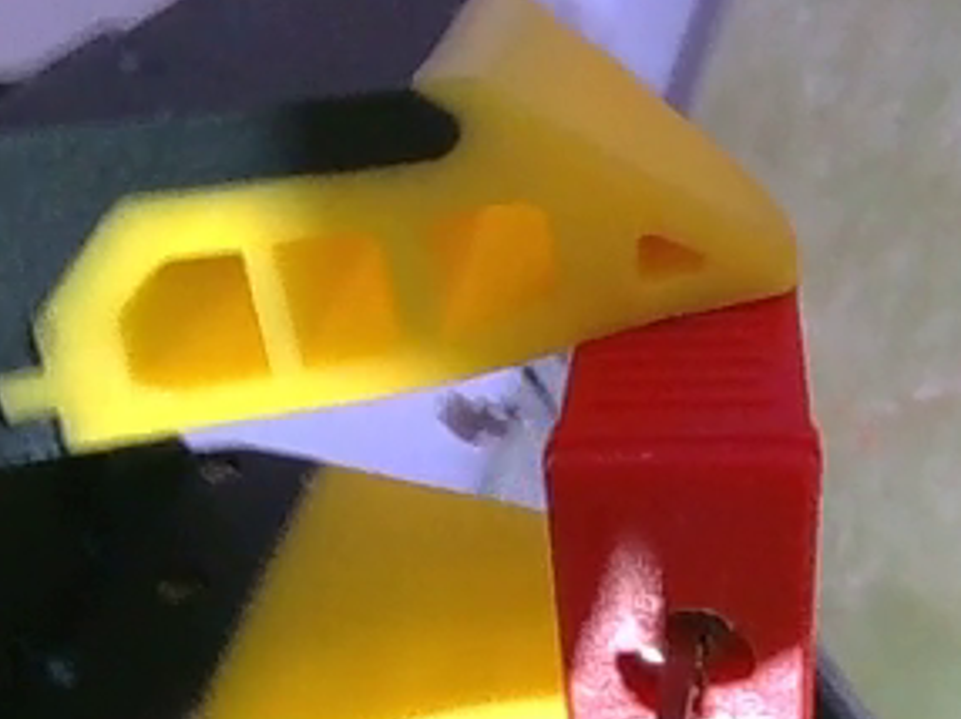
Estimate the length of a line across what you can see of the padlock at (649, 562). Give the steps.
Actual size ~ 1.9 cm
Endpoints: (556, 562), (814, 562)
Size in pixels = 814 - 556 = 258 px
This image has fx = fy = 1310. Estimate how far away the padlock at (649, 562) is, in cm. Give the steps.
Depth = focal length * actual size / size in pixels = 1310 * 1.9 / 258 = 9.6 cm
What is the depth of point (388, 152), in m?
0.10
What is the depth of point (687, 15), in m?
0.75
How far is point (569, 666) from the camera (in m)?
0.10
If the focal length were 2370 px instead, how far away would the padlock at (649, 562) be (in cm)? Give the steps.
Depth = focal length * actual size / size in pixels = 2370 * 1.9 / 258 = 17.5 cm
